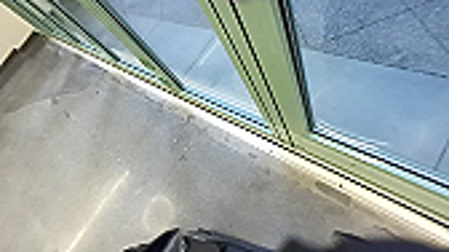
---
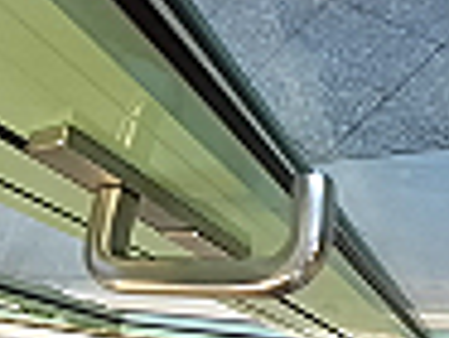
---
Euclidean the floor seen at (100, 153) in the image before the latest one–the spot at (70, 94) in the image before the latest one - 0.95m
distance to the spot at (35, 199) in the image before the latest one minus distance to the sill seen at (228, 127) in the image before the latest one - 0.50m
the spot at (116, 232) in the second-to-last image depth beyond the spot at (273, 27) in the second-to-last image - 0.95m
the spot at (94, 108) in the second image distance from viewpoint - 0.23m
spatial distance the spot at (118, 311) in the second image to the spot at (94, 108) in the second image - 1.36m
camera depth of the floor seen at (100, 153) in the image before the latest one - 1.84m
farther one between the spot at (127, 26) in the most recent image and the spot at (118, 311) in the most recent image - the spot at (118, 311) in the most recent image
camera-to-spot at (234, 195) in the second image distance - 0.32m
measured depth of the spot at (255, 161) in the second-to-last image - 1.27m
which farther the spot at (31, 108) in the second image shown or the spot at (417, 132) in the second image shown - the spot at (417, 132) in the second image shown
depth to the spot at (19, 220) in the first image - 1.91m
